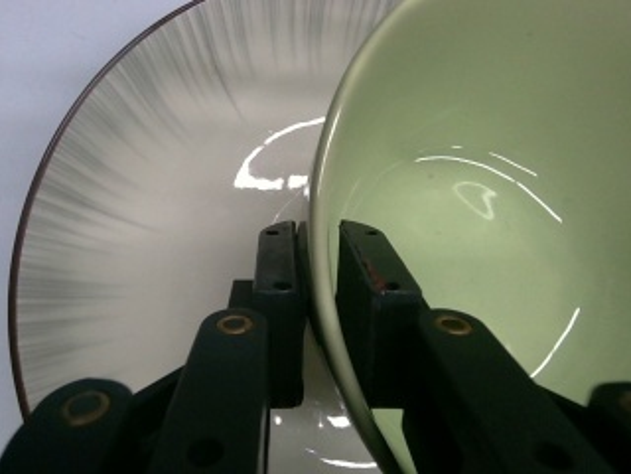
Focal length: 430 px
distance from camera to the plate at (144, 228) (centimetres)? Approximately 12.2 cm
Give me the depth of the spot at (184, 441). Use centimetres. Approximately 4.7 cm
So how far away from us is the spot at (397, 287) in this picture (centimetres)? Approximately 7.4 cm
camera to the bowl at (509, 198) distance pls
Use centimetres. Approximately 13.5 cm
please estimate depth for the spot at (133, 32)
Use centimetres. Approximately 13.9 cm
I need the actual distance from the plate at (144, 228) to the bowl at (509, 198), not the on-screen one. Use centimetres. Approximately 11.0 cm
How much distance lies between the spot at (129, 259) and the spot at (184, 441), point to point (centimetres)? Approximately 8.3 cm
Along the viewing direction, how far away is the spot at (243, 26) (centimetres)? Approximately 12.4 cm
